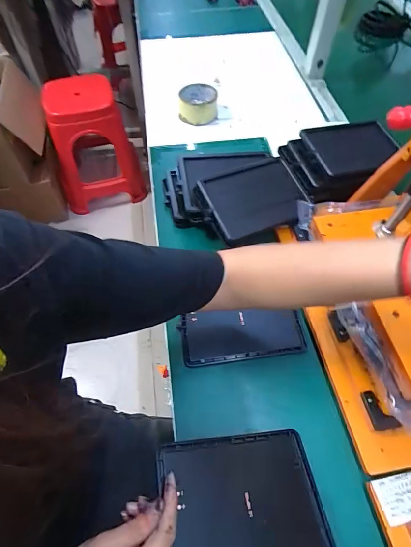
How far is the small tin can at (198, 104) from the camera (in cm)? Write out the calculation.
Edges: (198, 83), (198, 126)
Actual size: about 9.3 cm
Apparent size = 126 - 83 = 43 px
Focal length: about 320 px
Depth = focal length * actual size / apparent size = 320 * 9.3 / 43 = 69.2 cm
